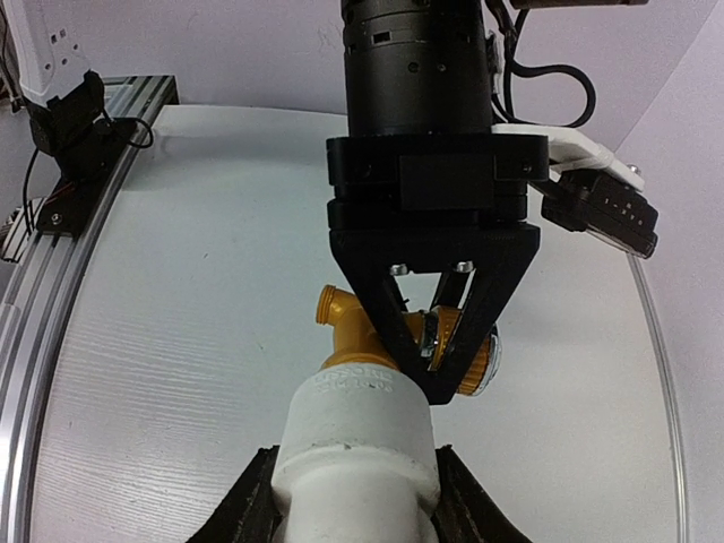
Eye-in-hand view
(1) is the point at 615,405 more distant from the lens than the point at 208,53
Solution: no
(2) What's the distance from my viewpoint to the point at 422,498? Measure in centimetres. Digits only.
Solution: 6.9
(3) Find the distance between the point at 550,528 and the camera. Measure in centimetres. Digits only.
Solution: 29.0
(4) Tell me the distance between the camera and the point at 144,311. Measure in centimetres. Digits only.
Solution: 35.3
(5) What distance is the point at 406,166 from the camera at? Measure in centimetres. Digits only.
Solution: 10.2
(6) Distance of the point at 509,279 from the lens? Measure in centimetres. Digits only.
Solution: 12.3
